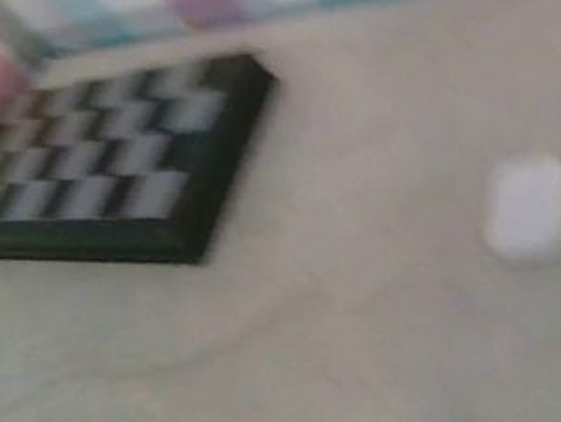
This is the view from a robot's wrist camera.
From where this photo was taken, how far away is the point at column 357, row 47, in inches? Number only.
23.2
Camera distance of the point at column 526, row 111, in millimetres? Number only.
457
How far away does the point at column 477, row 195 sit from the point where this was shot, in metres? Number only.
0.442
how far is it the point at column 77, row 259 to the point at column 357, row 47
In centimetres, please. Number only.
29.3
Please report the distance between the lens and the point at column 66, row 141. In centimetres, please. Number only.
67.8
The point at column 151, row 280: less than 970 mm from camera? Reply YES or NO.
YES
